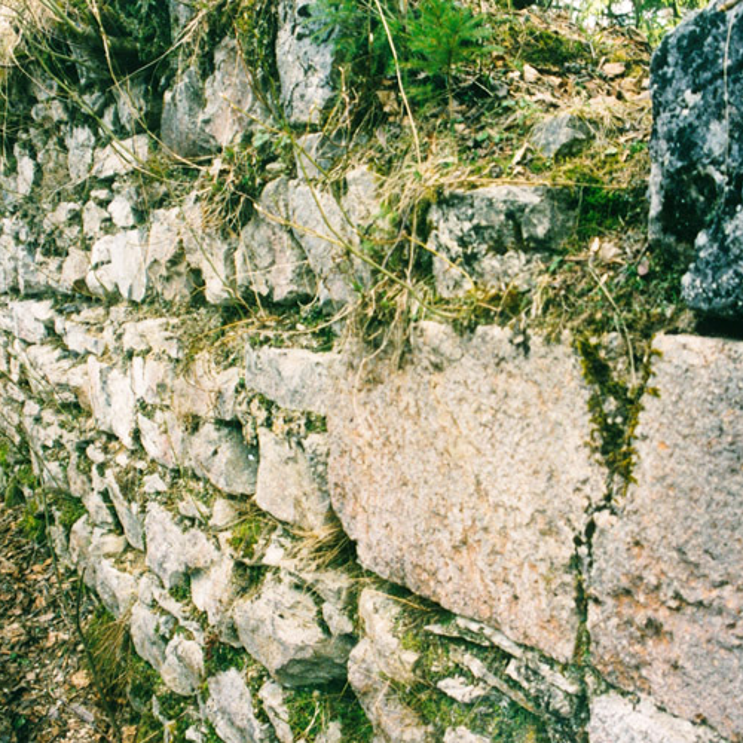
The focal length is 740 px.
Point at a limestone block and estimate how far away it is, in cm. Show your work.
Pixel: (471, 477)
Edges: (415, 326), (557, 659)
Apparent size = √((557 - 415)² + (659 - 326)²) = 362 px
Actual size ≈ 52.0 cm
Distance from the camera = focal length × actual size / apparent size = 740 × 52.0 / 362 = 106.3 cm
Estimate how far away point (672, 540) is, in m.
0.866
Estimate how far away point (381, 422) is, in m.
1.185
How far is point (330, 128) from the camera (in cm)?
127.9
